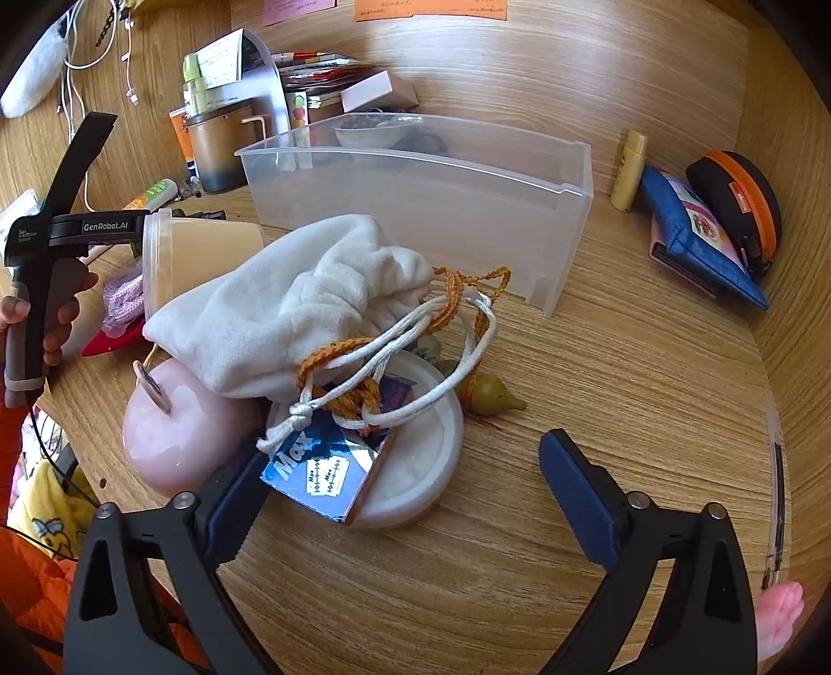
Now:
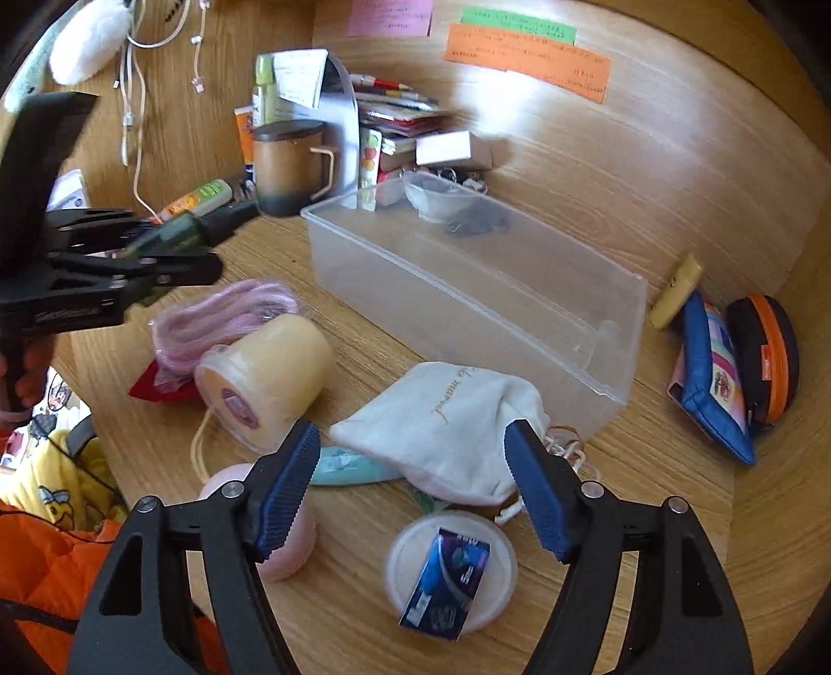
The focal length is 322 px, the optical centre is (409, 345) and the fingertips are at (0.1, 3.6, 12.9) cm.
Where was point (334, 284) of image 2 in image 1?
[280, 218]
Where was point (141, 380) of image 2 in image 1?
[94, 339]
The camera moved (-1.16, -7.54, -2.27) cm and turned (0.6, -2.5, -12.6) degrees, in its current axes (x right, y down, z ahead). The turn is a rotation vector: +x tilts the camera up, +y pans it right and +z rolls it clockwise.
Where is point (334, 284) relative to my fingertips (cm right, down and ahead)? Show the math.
Same point in image 1: (280, 218)
Lens distortion: too large to triangulate
Depth by eye ~ 26.3 cm
Right of the camera ~ -6.4 cm
Down from the camera ~ -5.1 cm
Offset = (right, down, depth) - fingertips = (-6.4, -5.1, 26.3) - (0.1, 3.6, 12.9) = (-6.5, -8.7, 13.4) cm
Between the fingers? no
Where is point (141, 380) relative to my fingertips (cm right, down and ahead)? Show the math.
Same point in image 1: (94, 339)
Lens distortion: too large to triangulate
Depth by eye ~ 16.5 cm
Right of the camera ~ -18.7 cm
Down from the camera ~ 2.4 cm
Offset = (right, down, depth) - fingertips = (-18.7, 2.4, 16.5) - (0.1, 3.6, 12.9) = (-18.8, -1.2, 3.6) cm
Between the fingers? no
